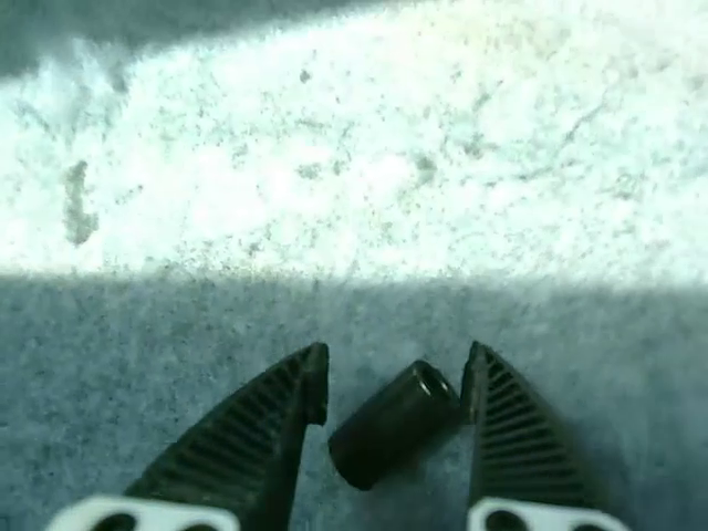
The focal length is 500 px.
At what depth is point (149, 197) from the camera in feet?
0.53

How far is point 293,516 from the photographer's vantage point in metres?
0.15

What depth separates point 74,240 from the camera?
17.4 centimetres

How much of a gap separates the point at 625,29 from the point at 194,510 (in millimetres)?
133

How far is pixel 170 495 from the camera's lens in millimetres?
72

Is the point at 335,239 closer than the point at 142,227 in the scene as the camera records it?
Yes

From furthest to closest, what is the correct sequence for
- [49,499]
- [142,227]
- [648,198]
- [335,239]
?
[49,499] → [142,227] → [335,239] → [648,198]

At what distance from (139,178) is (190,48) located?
4.4 centimetres

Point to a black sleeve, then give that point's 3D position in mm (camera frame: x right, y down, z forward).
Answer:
(393,423), at (7, 40, 126)

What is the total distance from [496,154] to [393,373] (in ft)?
0.22

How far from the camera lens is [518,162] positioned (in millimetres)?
127

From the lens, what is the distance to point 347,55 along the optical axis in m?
0.14

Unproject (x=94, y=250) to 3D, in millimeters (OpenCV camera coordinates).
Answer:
(-93, -5, 172)

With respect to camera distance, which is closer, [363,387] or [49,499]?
[363,387]

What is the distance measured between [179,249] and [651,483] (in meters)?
0.15

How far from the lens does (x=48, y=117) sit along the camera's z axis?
0.17 m

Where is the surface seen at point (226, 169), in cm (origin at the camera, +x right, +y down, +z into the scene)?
(-4.3, -3.0, 15.3)

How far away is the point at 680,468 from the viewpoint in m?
0.12
